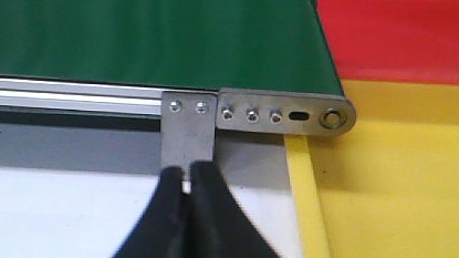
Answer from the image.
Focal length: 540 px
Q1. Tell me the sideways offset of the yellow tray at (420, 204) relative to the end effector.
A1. right by 5.6 inches

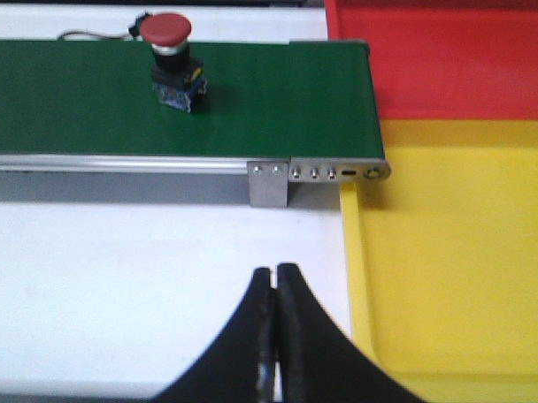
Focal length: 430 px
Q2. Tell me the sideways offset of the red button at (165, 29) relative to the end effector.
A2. left by 3.3 inches

